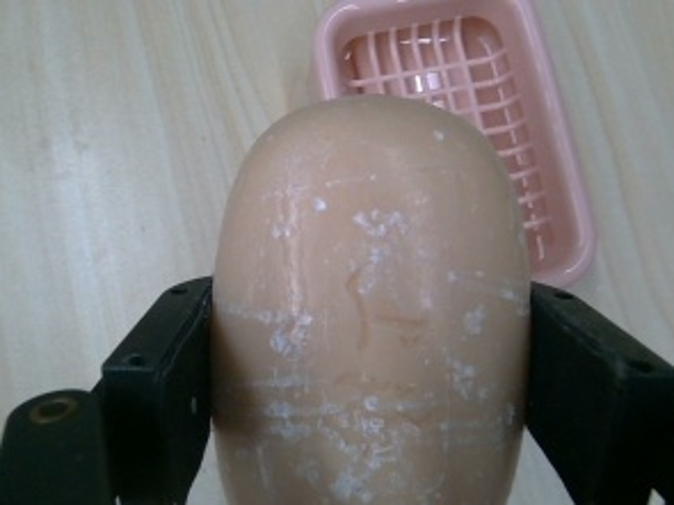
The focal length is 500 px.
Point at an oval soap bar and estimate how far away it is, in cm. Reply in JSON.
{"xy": [373, 279], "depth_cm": 7.2}
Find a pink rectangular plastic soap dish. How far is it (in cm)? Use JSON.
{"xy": [448, 51], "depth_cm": 19.1}
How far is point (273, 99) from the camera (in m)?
0.213
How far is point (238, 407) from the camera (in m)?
0.079
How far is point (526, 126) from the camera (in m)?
0.186
